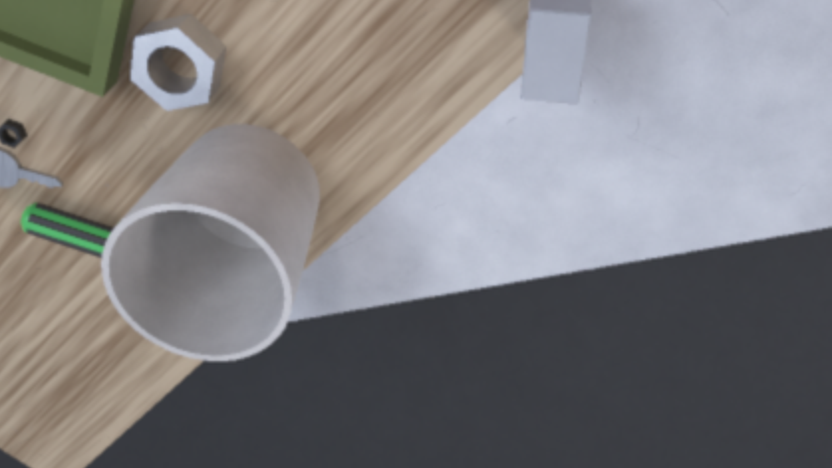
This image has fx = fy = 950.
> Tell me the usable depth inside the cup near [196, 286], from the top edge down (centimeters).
~8.5 cm
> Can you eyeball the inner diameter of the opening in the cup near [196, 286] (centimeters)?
~8.2 cm
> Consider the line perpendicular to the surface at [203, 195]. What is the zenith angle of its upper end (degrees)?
~88°
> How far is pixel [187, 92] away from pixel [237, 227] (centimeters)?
~8.9 cm
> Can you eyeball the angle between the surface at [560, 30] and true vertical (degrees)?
~90°
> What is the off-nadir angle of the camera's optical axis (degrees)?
~33°
